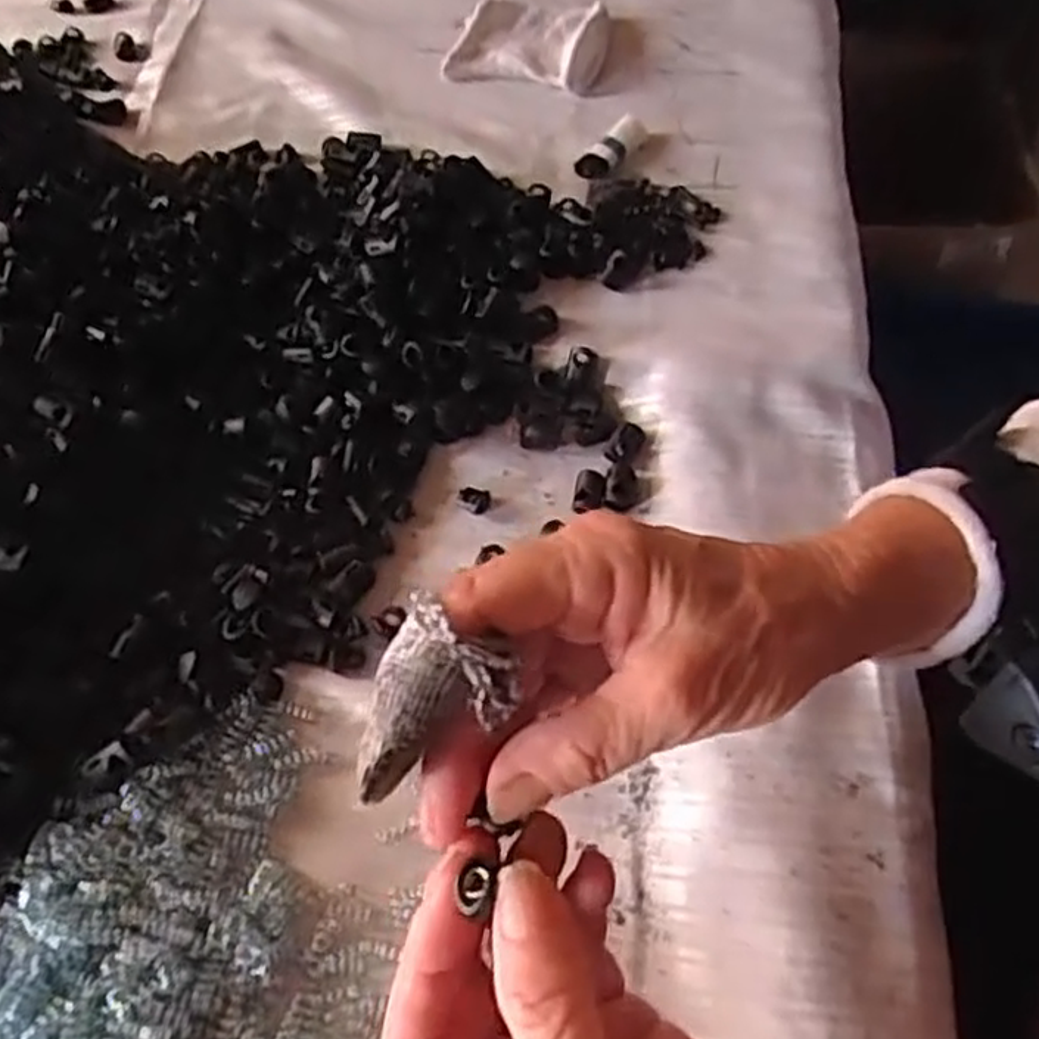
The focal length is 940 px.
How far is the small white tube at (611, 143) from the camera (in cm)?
53.1
